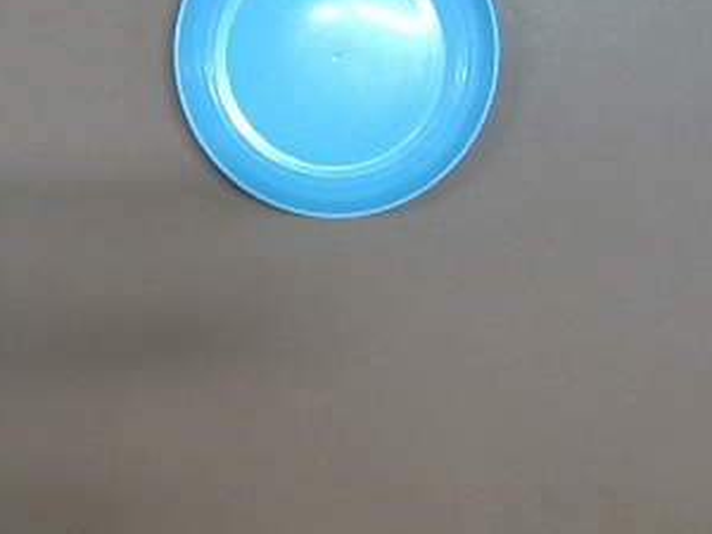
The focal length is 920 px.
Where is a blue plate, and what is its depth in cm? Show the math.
Pixel: (338, 34)
Edges: (176, 53), (497, 53)
Span in pixels = 497 - 176 = 321 px
True span ≈ 19.5 cm
Depth = focal length · true span / span in pixels = 920 · 19.5 / 321 = 55.9 cm
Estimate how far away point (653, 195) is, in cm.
59.1
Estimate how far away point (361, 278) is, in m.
0.608
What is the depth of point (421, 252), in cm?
60.3
